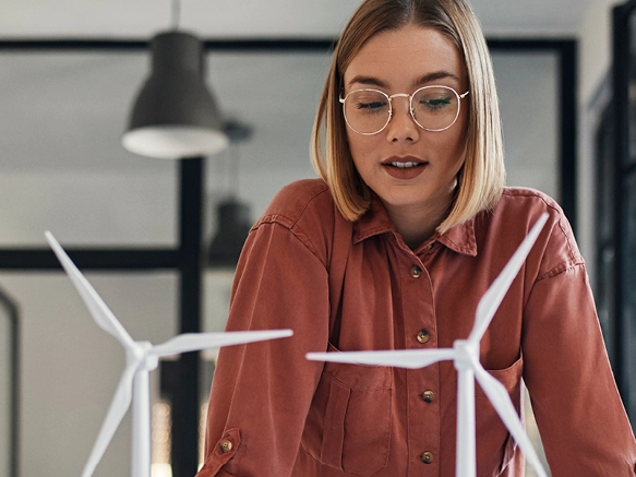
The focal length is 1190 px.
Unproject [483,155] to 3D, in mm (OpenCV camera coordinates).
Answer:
(172, -86, 1264)

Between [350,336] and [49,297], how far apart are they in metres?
4.54

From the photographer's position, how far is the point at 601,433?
1.25m

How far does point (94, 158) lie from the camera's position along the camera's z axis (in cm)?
573

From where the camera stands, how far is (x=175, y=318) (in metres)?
5.64

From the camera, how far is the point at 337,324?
4.32 ft

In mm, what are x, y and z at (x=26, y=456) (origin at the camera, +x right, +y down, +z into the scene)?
(-1399, 1051, 5620)

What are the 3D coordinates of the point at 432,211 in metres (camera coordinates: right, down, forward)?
(0.13, -0.03, 1.35)

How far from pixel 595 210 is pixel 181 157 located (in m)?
1.92

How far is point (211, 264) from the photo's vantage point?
5.70m

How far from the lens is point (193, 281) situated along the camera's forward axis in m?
5.65

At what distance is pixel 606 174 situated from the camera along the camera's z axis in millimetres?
5152

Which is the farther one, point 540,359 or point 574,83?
point 574,83

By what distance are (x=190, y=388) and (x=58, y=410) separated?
25.8 inches

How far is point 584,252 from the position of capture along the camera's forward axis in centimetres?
546

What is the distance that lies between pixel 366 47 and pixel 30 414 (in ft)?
15.3

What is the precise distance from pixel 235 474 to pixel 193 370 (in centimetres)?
442

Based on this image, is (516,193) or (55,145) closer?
(516,193)

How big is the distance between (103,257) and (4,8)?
1.25m

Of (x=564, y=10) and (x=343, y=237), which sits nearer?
(x=343, y=237)

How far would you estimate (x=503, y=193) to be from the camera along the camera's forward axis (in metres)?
1.39
